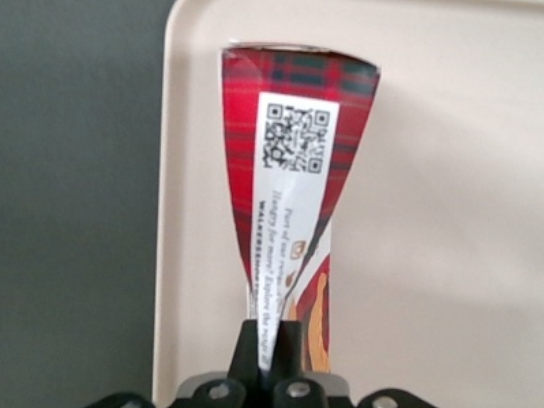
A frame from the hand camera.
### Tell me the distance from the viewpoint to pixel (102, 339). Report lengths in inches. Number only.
11.5

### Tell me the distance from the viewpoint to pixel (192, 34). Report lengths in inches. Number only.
9.7

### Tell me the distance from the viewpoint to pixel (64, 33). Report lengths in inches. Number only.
10.0

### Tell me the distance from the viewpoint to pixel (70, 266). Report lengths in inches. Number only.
11.2

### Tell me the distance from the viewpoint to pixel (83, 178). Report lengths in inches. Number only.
10.7

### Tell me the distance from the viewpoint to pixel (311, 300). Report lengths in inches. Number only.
6.5

